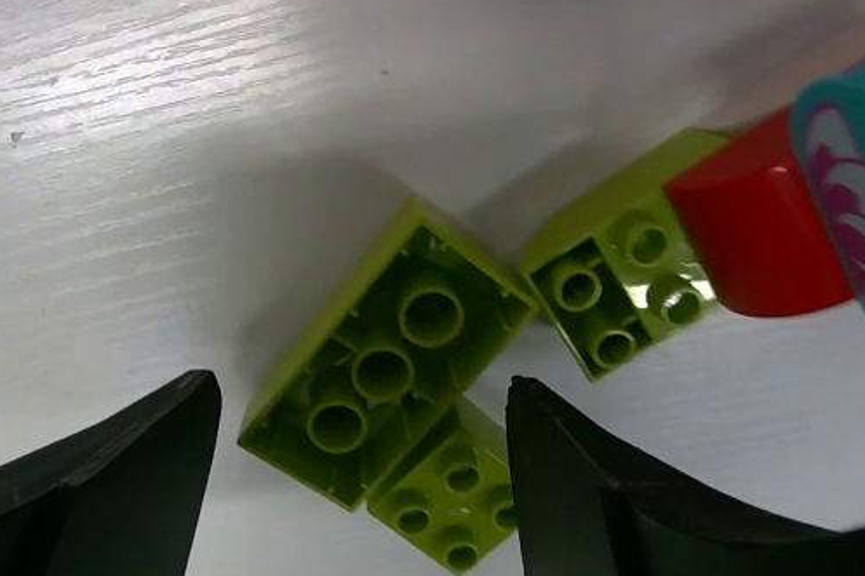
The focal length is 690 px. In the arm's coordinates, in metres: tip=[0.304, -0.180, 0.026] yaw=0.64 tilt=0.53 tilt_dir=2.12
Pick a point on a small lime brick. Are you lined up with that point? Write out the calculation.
Small lime brick: pixel (444, 498)
Going straight down, the gripper lands at: (353, 390)
Offset right in the picture ~ 0.020 m
Offset up in the picture ~ -0.028 m
Picture right, in the arm's axes = (cos(yaw), sin(yaw)) = (cos(0.64), sin(0.64)) = (0.802, 0.597)
Picture up, in the arm's axes = (-sin(yaw), cos(yaw)) = (-0.597, 0.802)
Move = offset right * picture right + offset up * picture up = 0.020 * (0.802, 0.597) + (-0.028) * (-0.597, 0.802) = (0.033, -0.011) m
Goal = tip + move = (0.304, -0.180) + (0.033, -0.011) = (0.337, -0.191) m
Length of the move = sqrt(0.033**2 + (-0.011)**2) = 0.035 m
Lined up (within 0.02 m)? 0.035 >= 0.02, so no
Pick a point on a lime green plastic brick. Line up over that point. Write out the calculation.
Lime green plastic brick: pixel (429, 308)
Going straight down, the gripper lands at: (353, 390)
Offset right in the picture ~ 0.016 m
Offset up in the picture ~ 0.019 m
Picture right, in the arm's axes = (cos(yaw), sin(yaw)) = (cos(0.64), sin(0.64)) = (0.802, 0.597)
Picture up, in the arm's axes = (-sin(yaw), cos(yaw)) = (-0.597, 0.802)
Move = offset right * picture right + offset up * picture up = 0.016 * (0.802, 0.597) + 0.019 * (-0.597, 0.802) = (0.001, 0.025) m
Goal = tip + move = (0.304, -0.180) + (0.001, 0.025) = (0.305, -0.155) m
Length of the move = sqrt(0.001**2 + 0.025**2) = 0.025 m
Lined up already (within 0.02 m)? 0.025 >= 0.02, so no
